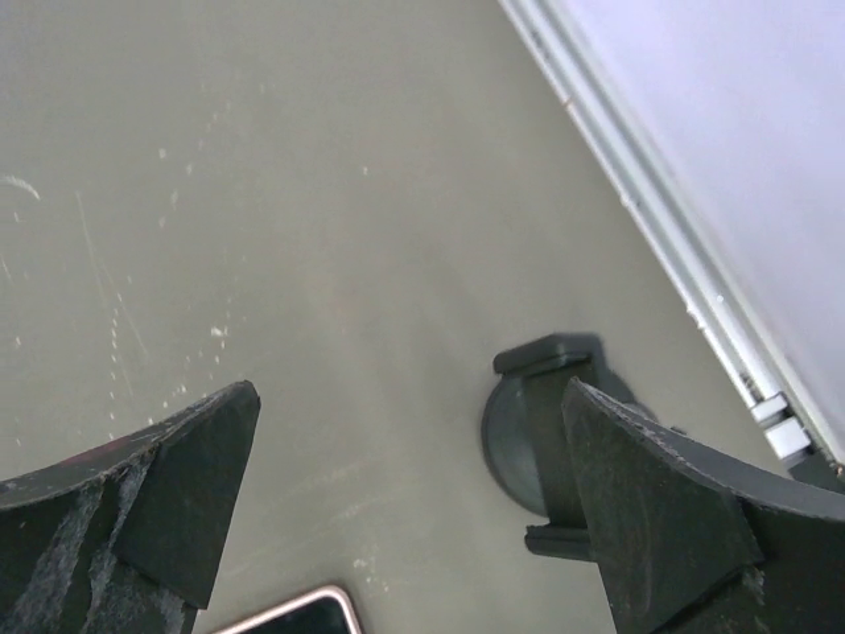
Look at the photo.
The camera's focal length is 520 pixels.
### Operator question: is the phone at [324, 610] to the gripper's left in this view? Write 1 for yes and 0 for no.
1

